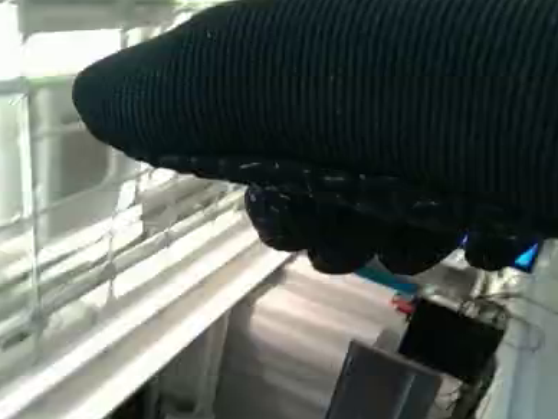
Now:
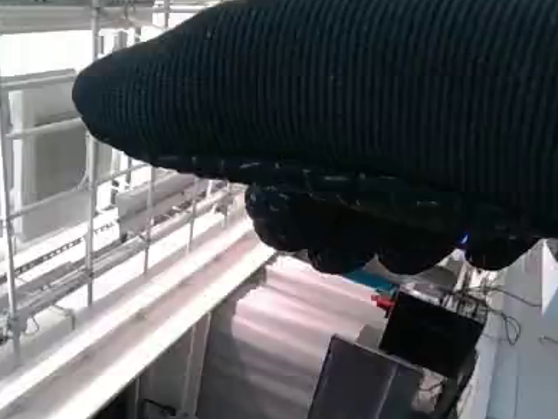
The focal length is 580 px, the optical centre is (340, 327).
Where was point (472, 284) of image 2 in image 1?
[492, 290]
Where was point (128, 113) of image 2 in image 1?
on the gripper
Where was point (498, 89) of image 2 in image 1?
on the gripper
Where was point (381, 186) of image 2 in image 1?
on the gripper
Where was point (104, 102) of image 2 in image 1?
on the gripper
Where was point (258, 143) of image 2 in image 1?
on the gripper
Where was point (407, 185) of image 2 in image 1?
on the gripper
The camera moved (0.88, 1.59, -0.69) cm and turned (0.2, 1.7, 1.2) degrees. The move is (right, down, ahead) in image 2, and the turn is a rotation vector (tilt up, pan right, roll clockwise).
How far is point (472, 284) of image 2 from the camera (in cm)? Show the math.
Match in image 1: (492, 290)
Lens distortion: small
With the camera's turn undone = (492, 290) rotated by (-0.2, -1.7, -1.2) degrees = (473, 289)
Disparity in y = 289 − 284 = 5 px, too small to triangulate
Estimated depth ≈ 194.6 cm
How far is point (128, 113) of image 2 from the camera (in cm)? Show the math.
Match in image 1: it moves with the camera, so can't triangulate
Estimated depth ≈ 7.8 cm
